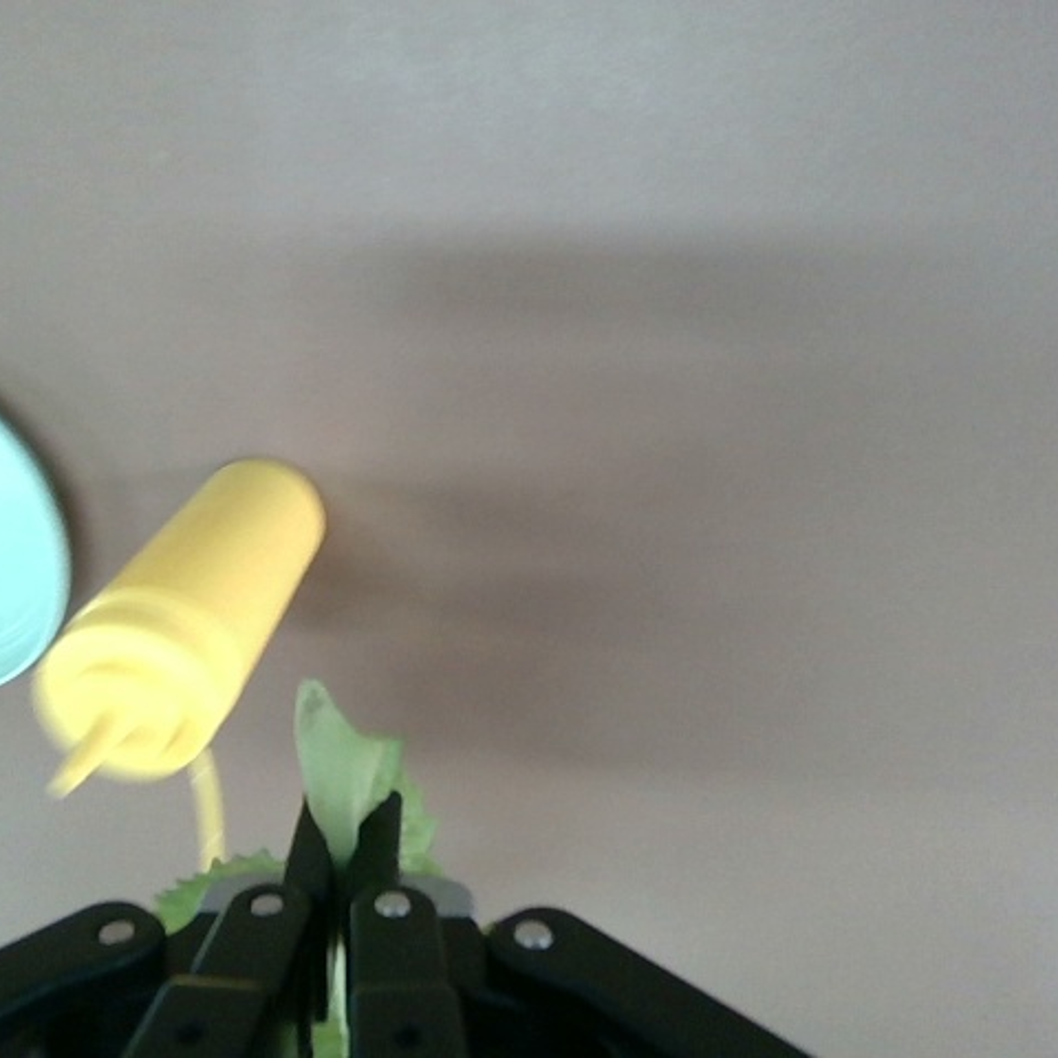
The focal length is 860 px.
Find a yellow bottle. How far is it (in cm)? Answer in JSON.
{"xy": [146, 673], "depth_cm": 27.8}
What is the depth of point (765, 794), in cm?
46.5
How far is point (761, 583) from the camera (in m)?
0.415
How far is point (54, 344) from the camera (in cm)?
41.4
